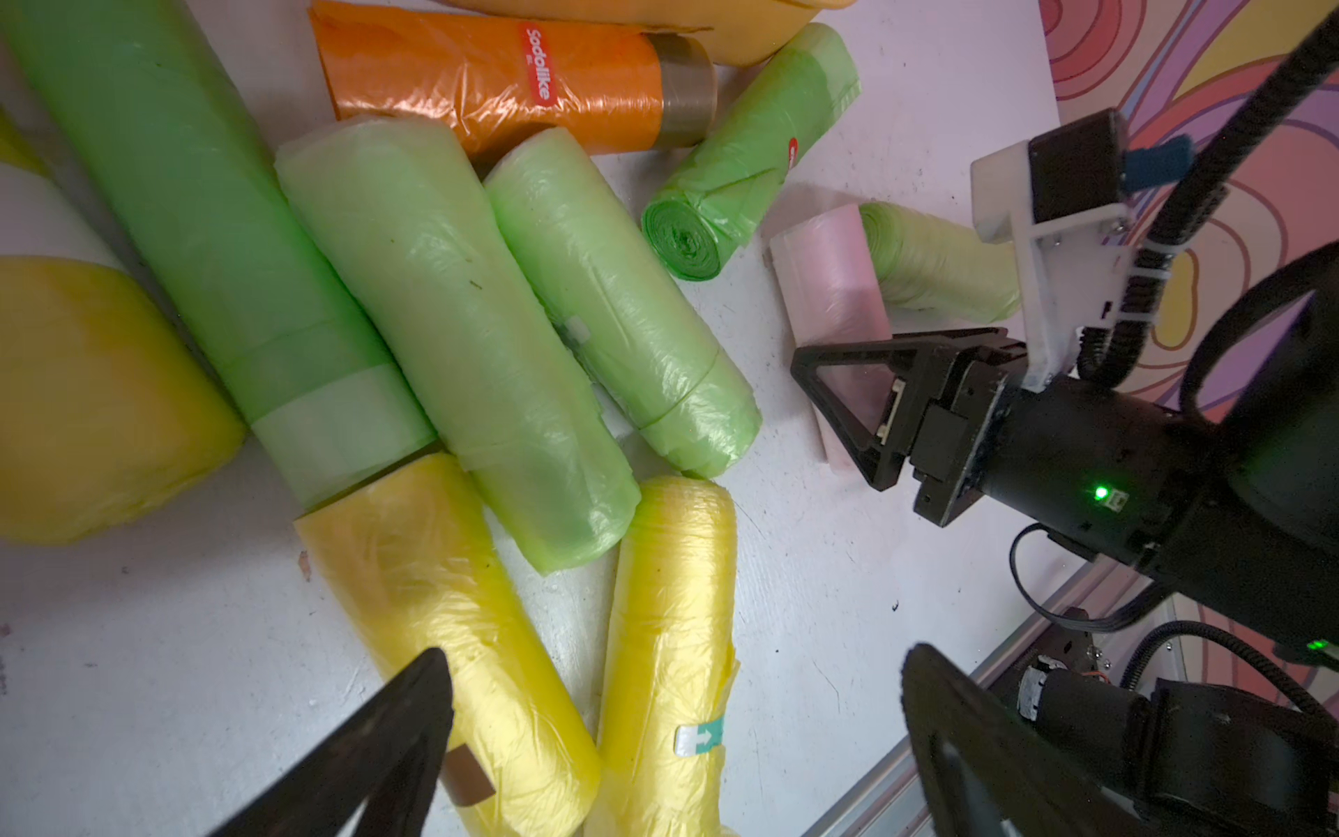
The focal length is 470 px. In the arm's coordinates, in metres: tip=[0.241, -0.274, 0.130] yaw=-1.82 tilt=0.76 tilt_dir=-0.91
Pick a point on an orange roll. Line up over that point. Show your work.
Orange roll: pixel (500, 78)
Spot straight below the gripper: (531, 569)
Gap right in the image ≈ -0.026 m
Gap up in the image ≈ 0.165 m
Image right, in the arm's axes = (cos(yaw), sin(yaw)) = (cos(-1.82), sin(-1.82)) = (-0.247, -0.969)
Image up, in the arm's axes = (-sin(yaw), cos(yaw)) = (0.969, -0.247)
Move = gap right * image right + gap up * image up = -0.026 * (-0.247, -0.969) + 0.165 * (0.969, -0.247) = (0.166, -0.016) m
Goal = tip + move = (0.241, -0.274) + (0.166, -0.016) = (0.407, -0.290) m
Length of the move = sqrt(0.166^2 + (-0.016)^2) = 0.167 m
Lined up before moving (within 0.02 m)? 0.167 >= 0.02, so no
